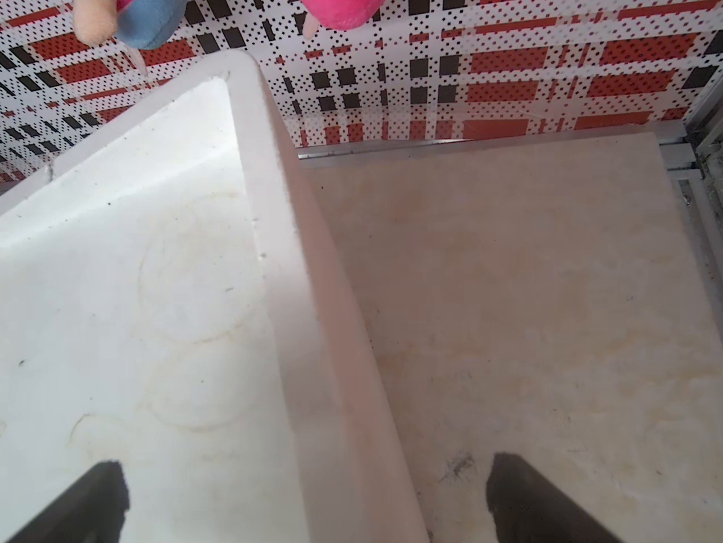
Prompt: does the point at (497, 71) exceed 23 cm in distance from the camera
Return a boolean.
Response: true

Prompt: What's the camera-distance offset of the point at (565, 271) beyond the point at (62, 356)?
Response: 24.6 cm

Prompt: Is the point at (318, 523) at less than 5 cm from the camera? Return a boolean.
Response: false

Prompt: Does the point at (535, 228) appear closer to the camera than the point at (523, 367) in this picture? Return a boolean.
Response: false

